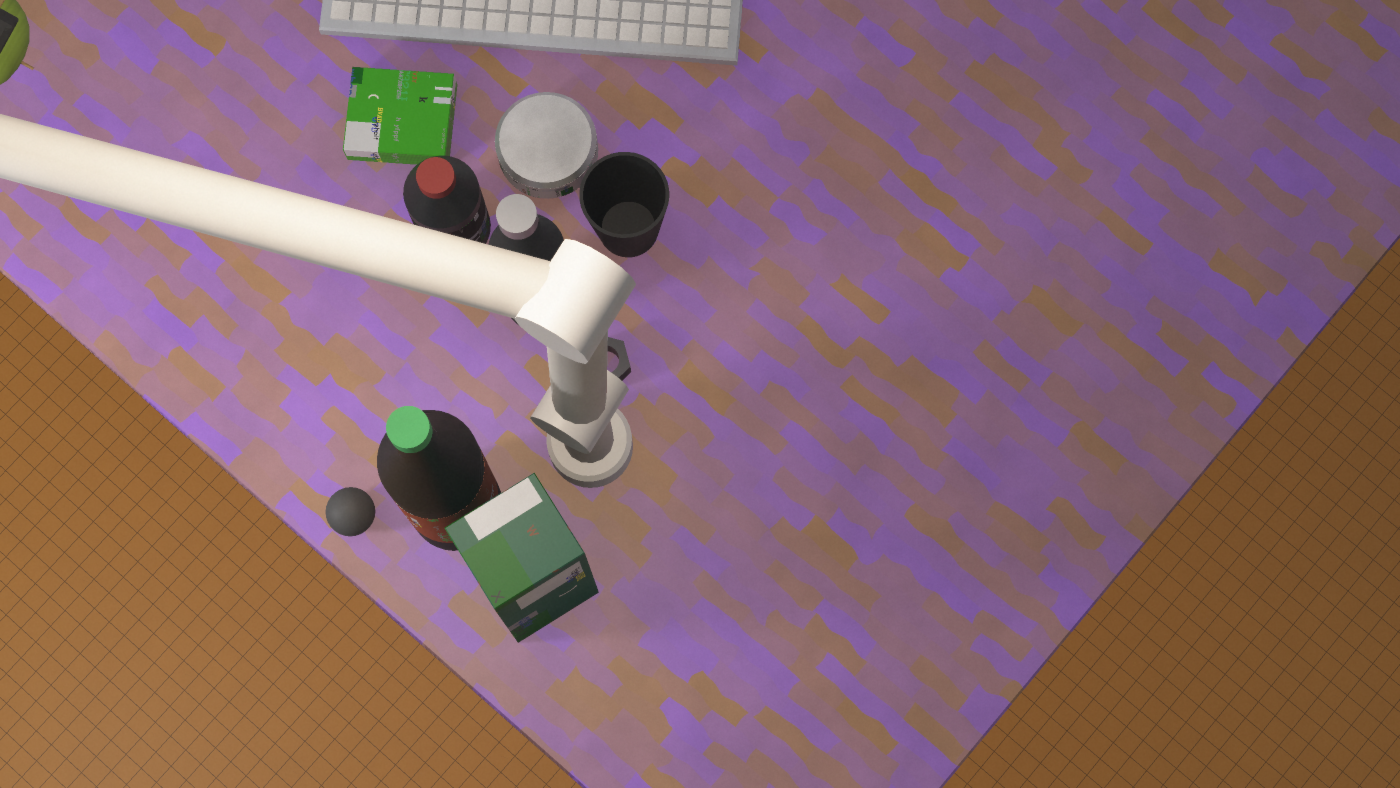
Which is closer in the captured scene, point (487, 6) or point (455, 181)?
point (455, 181)

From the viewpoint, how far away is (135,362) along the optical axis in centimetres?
190.5

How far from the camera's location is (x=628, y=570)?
1862 mm

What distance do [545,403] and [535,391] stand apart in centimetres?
18.8

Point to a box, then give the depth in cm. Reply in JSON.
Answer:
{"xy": [524, 557], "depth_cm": 166.1}

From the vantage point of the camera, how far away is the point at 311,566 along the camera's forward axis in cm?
252.0

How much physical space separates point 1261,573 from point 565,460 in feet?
3.251

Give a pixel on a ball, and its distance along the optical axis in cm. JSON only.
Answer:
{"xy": [350, 511], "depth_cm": 183.5}

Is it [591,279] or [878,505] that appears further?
[878,505]

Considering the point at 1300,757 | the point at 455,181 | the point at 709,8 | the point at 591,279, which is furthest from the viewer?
the point at 1300,757

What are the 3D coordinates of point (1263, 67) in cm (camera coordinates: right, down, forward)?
(48.0, -27.8, 195.6)

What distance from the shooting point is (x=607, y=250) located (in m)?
1.923

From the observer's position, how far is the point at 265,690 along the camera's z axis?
2490mm

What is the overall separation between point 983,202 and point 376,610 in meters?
0.918

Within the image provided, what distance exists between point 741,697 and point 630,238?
0.378 metres

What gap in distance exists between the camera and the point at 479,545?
1663 mm

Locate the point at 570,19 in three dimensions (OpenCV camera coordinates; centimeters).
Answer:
(-11.0, -31.9, 195.2)

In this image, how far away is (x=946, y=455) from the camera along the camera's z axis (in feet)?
6.174

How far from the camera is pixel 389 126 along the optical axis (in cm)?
192.0
